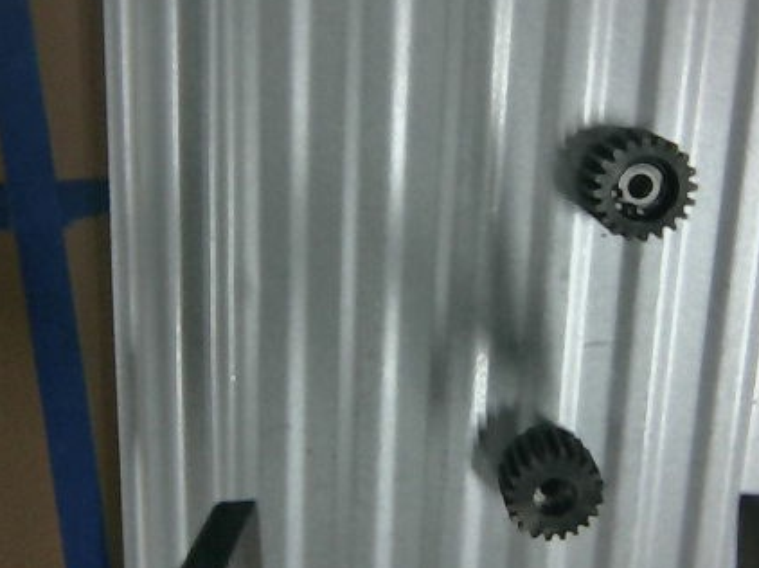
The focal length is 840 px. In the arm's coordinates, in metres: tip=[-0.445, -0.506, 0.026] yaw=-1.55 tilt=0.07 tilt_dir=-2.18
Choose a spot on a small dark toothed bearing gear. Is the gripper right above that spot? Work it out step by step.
Small dark toothed bearing gear: at (549, 475)
Spot straight below the gripper: (475, 447)
Offset right in the image: about 0.015 m
Offset up in the image: about -0.001 m
Image right, in the arm's axes = (cos(yaw), sin(yaw)) = (cos(-1.55), sin(-1.55)) = (0.021, -1.000)
Image up, in the arm's axes = (-sin(yaw), cos(yaw)) = (1.000, 0.021)
Move = offset right * image right + offset up * image up = 0.015 * (0.021, -1.000) + (-0.001) * (1.000, 0.021) = (-0.001, -0.015) m
Target = tip + move = (-0.445, -0.506) + (-0.001, -0.015) = (-0.446, -0.521) m
Length of the move = sqrt((-0.001)^2 + (-0.015)^2) = 0.015 m
Lined up (within 0.02 m)? 0.015 < 0.02, so yes
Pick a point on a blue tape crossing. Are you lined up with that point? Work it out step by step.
Blue tape crossing: at (71, 425)
Spot straight below the gripper: (475, 447)
Offset right in the image: about -0.091 m
Offset up in the image: about 0.010 m
Image right, in the arm's axes = (cos(yaw), sin(yaw)) = (cos(-1.55), sin(-1.55)) = (0.021, -1.000)
Image up, in the arm's axes = (-sin(yaw), cos(yaw)) = (1.000, 0.021)
Move = offset right * image right + offset up * image up = -0.091 * (0.021, -1.000) + 0.010 * (1.000, 0.021) = (0.008, 0.091) m
Target = tip + move = (-0.445, -0.506) + (0.008, 0.091) = (-0.437, -0.415) m
Length of the move = sqrt(0.008^2 + 0.091^2) = 0.091 m
Lined up (within 0.02 m)? 0.091 >= 0.02, so no
